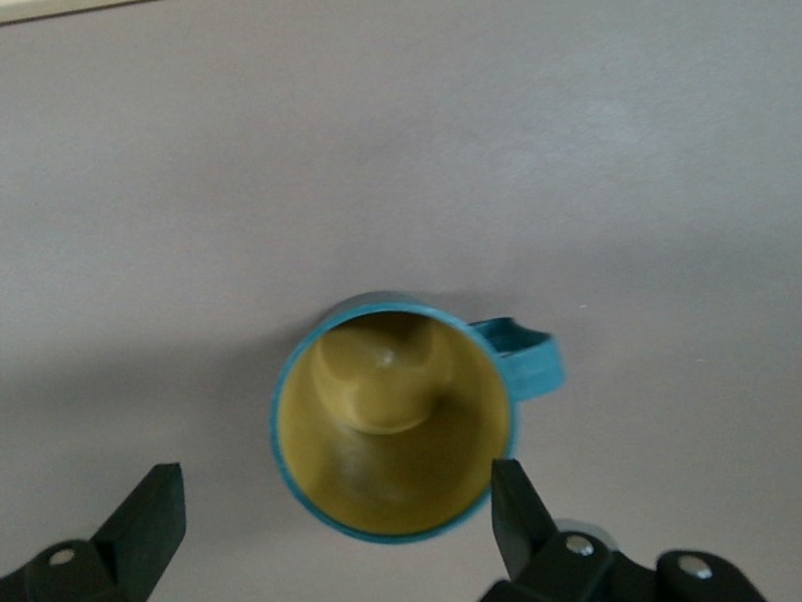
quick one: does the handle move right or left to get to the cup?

left

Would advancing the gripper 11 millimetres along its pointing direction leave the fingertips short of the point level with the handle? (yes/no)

yes

